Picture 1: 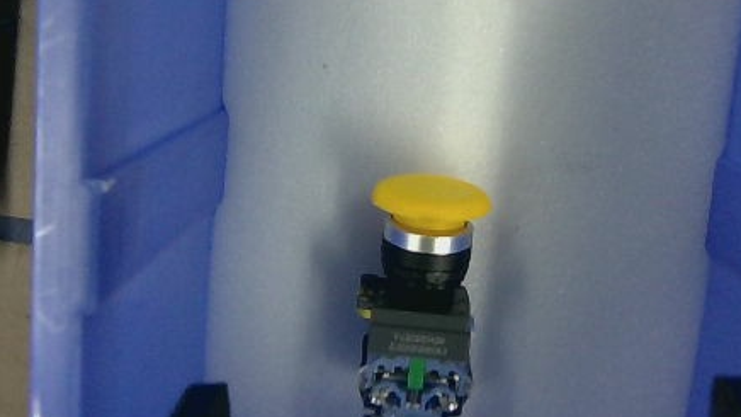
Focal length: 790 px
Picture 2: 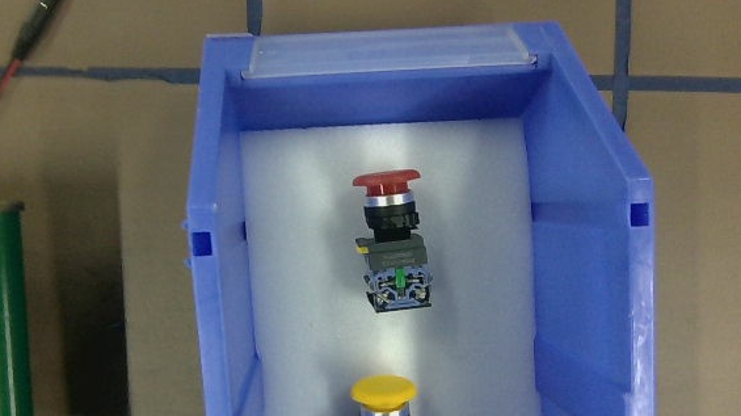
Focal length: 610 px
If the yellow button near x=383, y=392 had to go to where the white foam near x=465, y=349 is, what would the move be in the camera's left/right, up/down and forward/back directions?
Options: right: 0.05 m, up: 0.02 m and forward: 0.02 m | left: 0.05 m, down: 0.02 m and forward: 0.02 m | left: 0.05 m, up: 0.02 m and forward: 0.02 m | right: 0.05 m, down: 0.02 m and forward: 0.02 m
right: 0.05 m, up: 0.02 m and forward: 0.02 m
